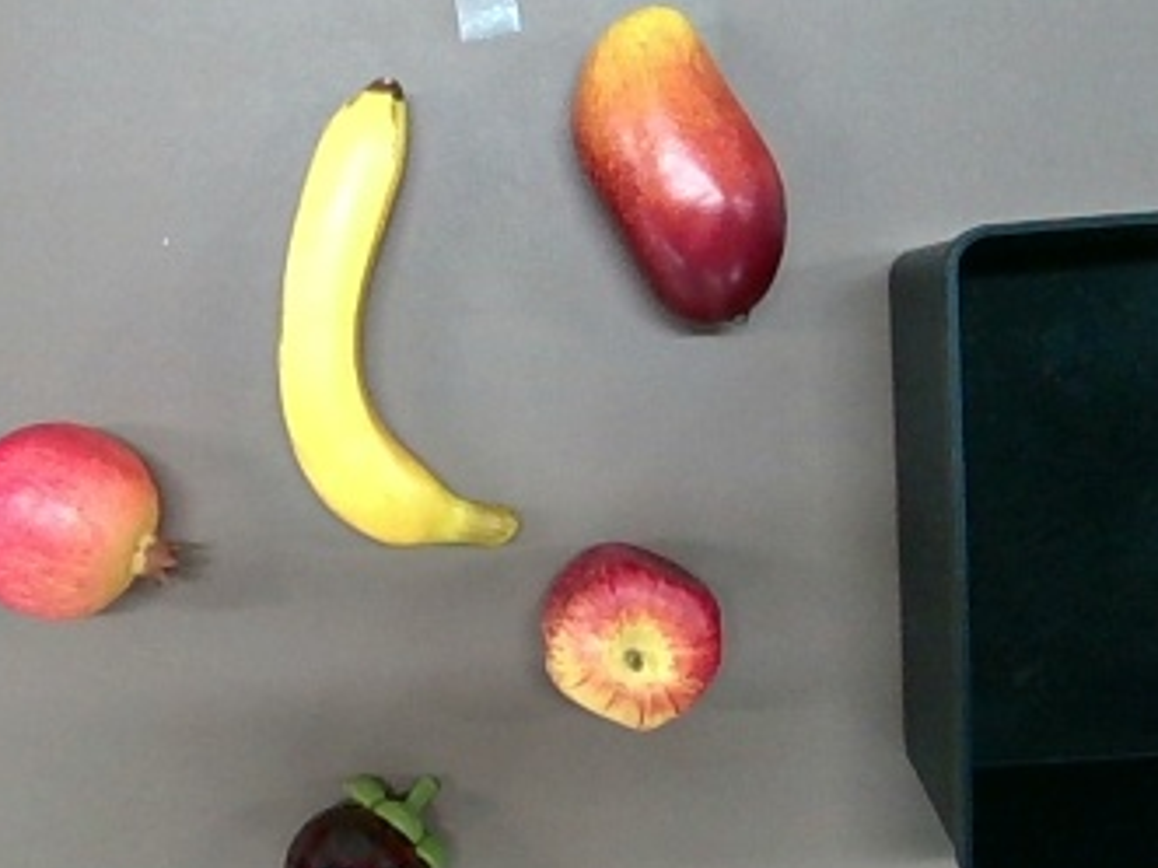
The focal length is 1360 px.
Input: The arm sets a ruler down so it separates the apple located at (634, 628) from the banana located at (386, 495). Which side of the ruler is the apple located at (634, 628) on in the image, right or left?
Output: Right.
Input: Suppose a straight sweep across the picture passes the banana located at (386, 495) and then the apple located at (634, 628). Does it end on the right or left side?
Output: Right.
